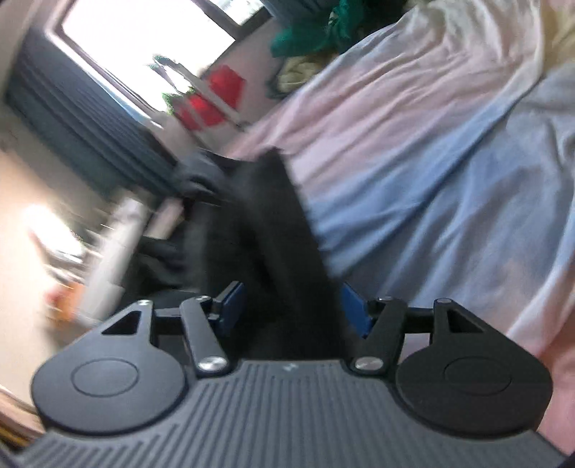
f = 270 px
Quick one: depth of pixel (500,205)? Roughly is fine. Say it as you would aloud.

Fifteen centimetres.

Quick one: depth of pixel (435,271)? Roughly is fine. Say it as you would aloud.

Seventeen centimetres.

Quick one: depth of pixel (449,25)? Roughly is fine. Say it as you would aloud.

Thirty-four centimetres.

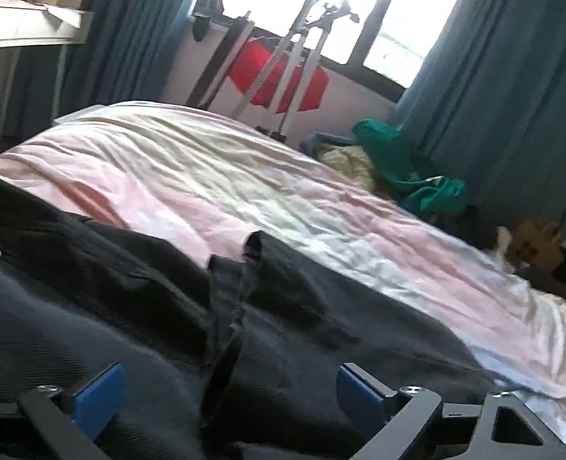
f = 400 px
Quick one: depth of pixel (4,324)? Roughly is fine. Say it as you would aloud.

Fourteen centimetres.

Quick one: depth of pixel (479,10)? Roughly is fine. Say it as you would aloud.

One hundred sixty centimetres.

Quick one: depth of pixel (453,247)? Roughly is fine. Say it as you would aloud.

Eighty-two centimetres.

